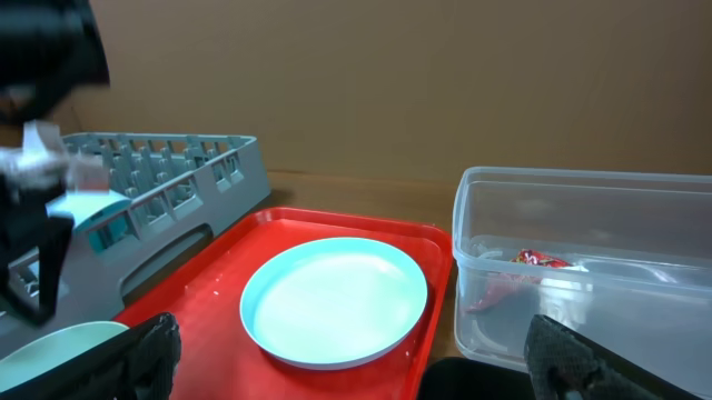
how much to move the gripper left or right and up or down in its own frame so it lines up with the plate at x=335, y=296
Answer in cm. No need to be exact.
The in-plane displacement from the gripper axis to the plate at x=335, y=296 amounts to 2 cm to the left and 18 cm down.

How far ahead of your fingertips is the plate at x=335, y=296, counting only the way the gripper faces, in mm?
Projected onto the approach axis, the distance from the fingertips to the plate at x=335, y=296 comes to 229 mm.

